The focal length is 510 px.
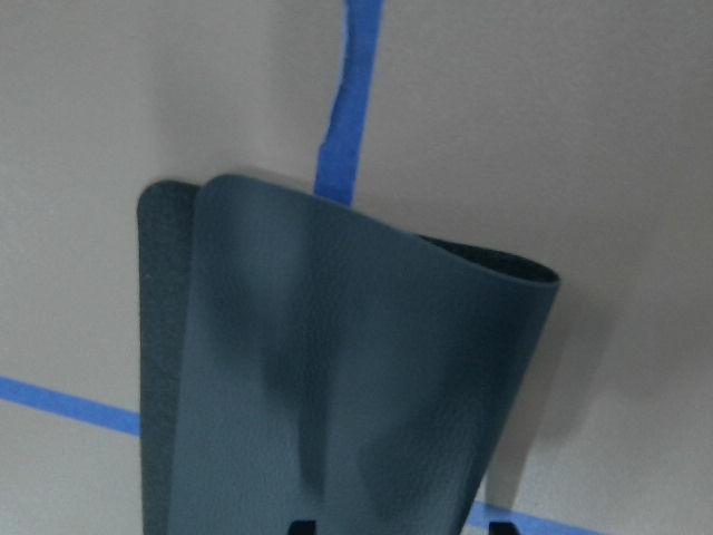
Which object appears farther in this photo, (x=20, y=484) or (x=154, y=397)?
(x=20, y=484)

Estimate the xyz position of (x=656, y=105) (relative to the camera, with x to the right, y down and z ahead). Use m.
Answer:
(0.064, -0.034, 0.109)

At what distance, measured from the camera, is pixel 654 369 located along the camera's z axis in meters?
0.13

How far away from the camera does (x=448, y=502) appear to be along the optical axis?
14.0 centimetres

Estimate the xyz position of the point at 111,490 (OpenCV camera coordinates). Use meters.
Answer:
(-0.090, 0.083, 0.189)

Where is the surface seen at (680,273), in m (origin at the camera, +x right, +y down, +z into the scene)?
(0.076, 0.002, 0.121)

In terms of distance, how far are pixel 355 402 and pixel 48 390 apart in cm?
11.2

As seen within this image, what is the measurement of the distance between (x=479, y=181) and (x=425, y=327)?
0.04m

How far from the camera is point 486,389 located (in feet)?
0.42

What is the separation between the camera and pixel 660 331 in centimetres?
12.7

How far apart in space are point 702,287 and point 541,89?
61 mm

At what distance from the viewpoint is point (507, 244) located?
12.6 centimetres

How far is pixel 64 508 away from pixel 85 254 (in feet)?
0.37

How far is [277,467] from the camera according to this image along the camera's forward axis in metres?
0.16

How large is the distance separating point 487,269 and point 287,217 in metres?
0.05

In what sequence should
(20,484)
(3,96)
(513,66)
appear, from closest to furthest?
(513,66) → (3,96) → (20,484)

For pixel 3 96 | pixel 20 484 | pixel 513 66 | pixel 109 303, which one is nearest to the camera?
pixel 513 66

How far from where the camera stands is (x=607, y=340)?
131 mm

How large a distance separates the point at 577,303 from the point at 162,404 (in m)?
0.13

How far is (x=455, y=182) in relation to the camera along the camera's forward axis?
0.403 feet

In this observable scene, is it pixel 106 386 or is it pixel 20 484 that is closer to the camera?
pixel 106 386

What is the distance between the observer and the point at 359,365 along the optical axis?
0.14m

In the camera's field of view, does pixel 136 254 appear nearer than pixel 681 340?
No
